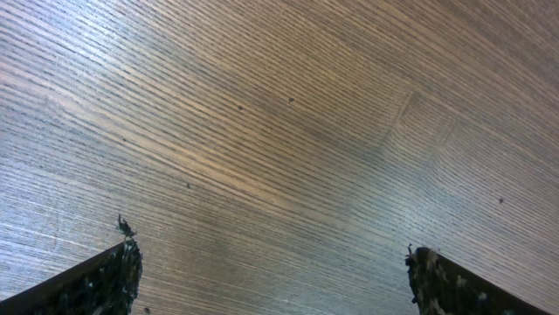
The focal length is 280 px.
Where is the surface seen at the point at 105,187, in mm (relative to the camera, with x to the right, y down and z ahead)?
(-88, 15, 142)

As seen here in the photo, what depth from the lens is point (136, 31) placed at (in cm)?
13.1

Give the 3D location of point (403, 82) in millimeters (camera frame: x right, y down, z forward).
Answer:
(71, -44, 164)

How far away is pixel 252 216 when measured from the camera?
161 millimetres

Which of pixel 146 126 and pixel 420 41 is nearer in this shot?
pixel 146 126

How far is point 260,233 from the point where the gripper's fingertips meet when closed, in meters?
0.070

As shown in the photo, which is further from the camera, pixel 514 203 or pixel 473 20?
pixel 514 203

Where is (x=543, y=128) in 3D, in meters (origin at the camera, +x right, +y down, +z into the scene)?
(0.180, -0.020, 0.192)

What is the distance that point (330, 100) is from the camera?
15.7cm

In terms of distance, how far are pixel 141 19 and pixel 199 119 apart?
0.171 feet

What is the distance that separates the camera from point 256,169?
0.156 metres

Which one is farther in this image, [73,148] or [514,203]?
[514,203]

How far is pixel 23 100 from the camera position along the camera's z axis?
0.127 meters

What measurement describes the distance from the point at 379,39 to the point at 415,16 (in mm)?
25

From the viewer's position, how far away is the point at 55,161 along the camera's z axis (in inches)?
5.31

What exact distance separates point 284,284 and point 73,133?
14.1cm

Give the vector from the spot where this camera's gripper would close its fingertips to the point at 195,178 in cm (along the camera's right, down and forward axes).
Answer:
(-4.4, -2.3, 5.5)

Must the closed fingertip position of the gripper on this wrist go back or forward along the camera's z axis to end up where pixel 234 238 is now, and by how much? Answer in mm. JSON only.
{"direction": "forward", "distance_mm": 66}

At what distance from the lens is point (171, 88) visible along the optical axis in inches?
5.47

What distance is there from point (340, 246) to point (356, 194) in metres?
0.035

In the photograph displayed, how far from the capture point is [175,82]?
13.9 centimetres

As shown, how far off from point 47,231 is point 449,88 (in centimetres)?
23.5

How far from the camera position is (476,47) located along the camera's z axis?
16.9cm

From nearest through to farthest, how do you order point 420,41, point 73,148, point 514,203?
point 73,148 → point 420,41 → point 514,203

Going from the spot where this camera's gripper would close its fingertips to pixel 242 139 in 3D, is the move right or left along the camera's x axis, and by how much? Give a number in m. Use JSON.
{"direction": "left", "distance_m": 0.019}

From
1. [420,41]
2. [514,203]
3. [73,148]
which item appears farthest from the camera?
[514,203]

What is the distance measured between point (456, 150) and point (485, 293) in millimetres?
139
